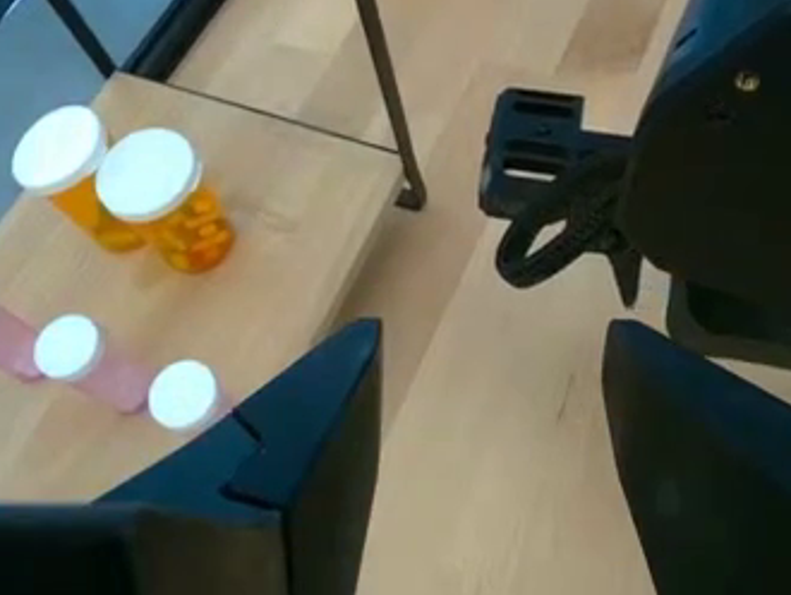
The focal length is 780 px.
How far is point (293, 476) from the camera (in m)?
0.065
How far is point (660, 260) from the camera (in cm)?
17.9
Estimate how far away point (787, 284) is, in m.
0.171
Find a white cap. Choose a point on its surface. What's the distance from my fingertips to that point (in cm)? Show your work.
Where the fingertips would meet: at (495, 364), depth: about 11.0 cm
White cap: at (154, 169), depth: about 34.5 cm
Ahead = object depth - fingertip depth = 34.5 - 11.0 = 23.5 cm
Right of the fingertips: about -13.0 cm
Down from the fingertips: about -4.5 cm
Distance = sqrt(ahead^2 + right^2 + down^2) = sqrt(23.5^2 + (-13.0)^2 + (-4.5)^2) = 27.2 cm
